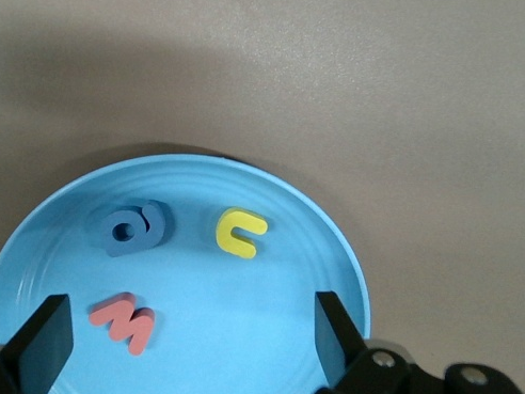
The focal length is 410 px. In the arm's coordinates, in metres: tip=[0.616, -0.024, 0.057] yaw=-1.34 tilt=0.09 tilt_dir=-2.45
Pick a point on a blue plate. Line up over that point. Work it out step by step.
Blue plate: at (232, 339)
Where the gripper would land: (195, 240)
Offset right in the image ≈ 0.019 m
Offset up in the image ≈ -0.060 m
Image right, in the arm's axes = (cos(yaw), sin(yaw)) = (cos(-1.34), sin(-1.34)) = (0.229, -0.973)
Image up, in the arm's axes = (-sin(yaw), cos(yaw)) = (0.973, 0.229)
Move = offset right × image right + offset up × image up = 0.019 × (0.229, -0.973) + (-0.060) × (0.973, 0.229) = (-0.054, -0.032) m
New position = tip + move = (0.616, -0.024) + (-0.054, -0.032) = (0.562, -0.056) m
Length of the move = √((-0.054)² + (-0.032)²) = 0.063 m
Lined up before the move (within 0.02 m)? 0.063 ≥ 0.02, so no
